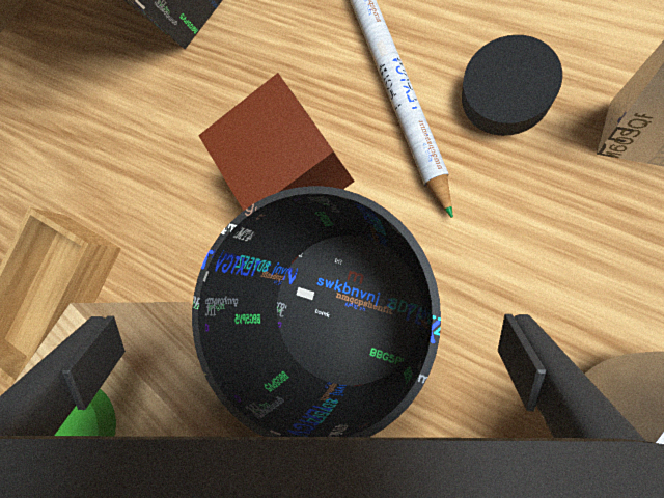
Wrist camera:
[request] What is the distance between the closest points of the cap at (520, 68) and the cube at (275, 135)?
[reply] 6.3 cm
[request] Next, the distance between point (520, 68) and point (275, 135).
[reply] 11.3 cm
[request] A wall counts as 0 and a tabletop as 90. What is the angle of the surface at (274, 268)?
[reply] 10 degrees
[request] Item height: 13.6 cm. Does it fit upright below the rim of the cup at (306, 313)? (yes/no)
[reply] No
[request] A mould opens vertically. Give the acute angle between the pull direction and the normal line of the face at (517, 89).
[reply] 0 degrees
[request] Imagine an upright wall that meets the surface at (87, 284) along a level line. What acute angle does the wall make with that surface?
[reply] 0 degrees
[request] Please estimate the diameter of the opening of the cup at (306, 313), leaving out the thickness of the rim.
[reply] 8.6 cm
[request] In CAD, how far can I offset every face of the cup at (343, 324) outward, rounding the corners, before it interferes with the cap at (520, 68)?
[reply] 6.6 cm
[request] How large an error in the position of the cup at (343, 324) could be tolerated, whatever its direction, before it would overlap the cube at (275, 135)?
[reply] 0.7 cm
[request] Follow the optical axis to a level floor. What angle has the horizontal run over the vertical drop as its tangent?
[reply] 16 degrees
